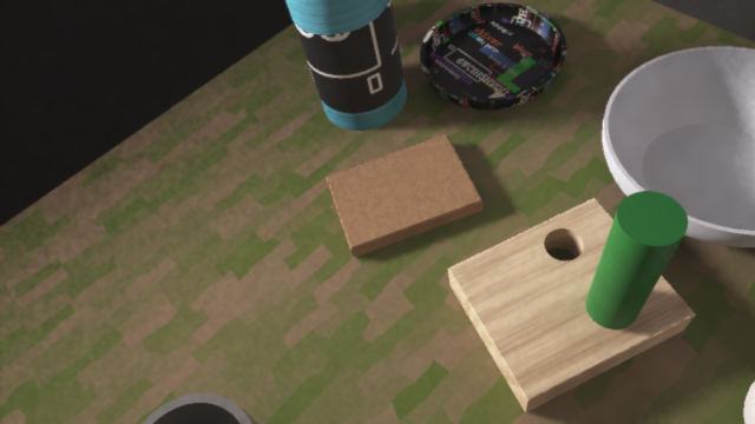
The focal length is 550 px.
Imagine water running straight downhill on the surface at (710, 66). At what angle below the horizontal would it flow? around 74 degrees
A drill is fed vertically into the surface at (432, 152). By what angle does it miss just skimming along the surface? around 90 degrees
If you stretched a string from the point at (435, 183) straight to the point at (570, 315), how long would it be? around 9.5 cm
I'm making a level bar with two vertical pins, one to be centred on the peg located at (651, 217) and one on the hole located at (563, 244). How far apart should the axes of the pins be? around 3.4 cm
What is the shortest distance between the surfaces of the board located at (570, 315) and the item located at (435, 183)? around 2.9 cm
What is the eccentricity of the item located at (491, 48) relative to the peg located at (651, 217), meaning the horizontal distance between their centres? around 17.1 cm
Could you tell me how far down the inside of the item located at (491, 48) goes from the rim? around 1.0 cm
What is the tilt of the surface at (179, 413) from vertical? around 2 degrees
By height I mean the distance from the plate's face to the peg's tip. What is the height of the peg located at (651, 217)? around 6.8 cm
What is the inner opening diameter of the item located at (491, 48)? around 8.0 cm
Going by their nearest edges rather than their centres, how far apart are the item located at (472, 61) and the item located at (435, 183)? around 2.3 cm
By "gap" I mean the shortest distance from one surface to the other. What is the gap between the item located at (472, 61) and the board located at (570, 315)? around 7.7 cm
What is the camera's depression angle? around 55 degrees
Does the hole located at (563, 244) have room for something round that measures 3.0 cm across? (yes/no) no
